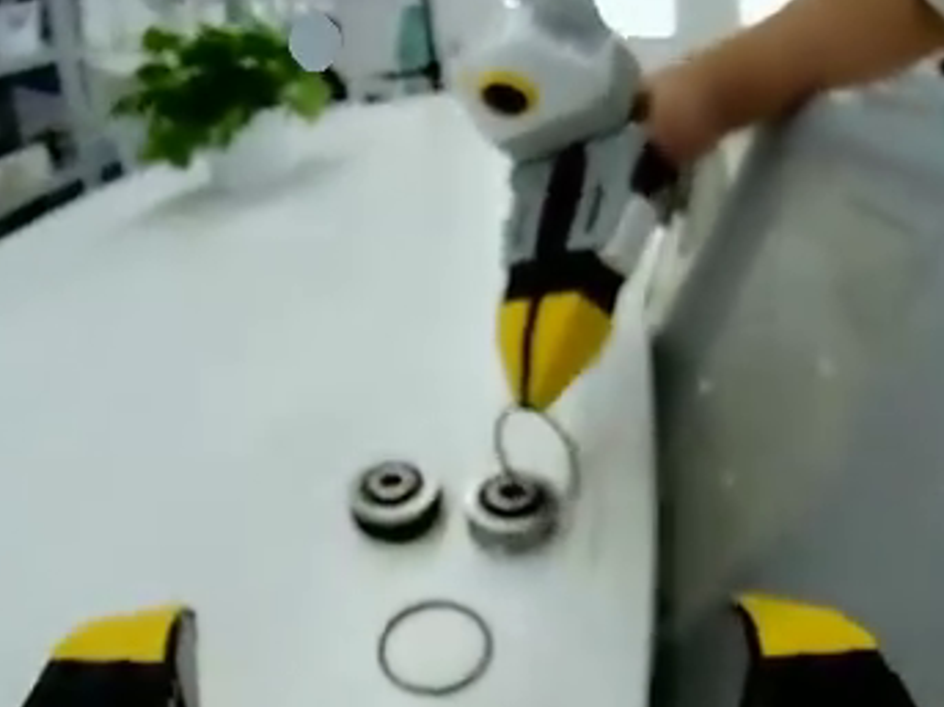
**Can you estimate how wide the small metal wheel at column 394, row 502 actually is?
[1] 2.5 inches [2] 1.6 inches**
2

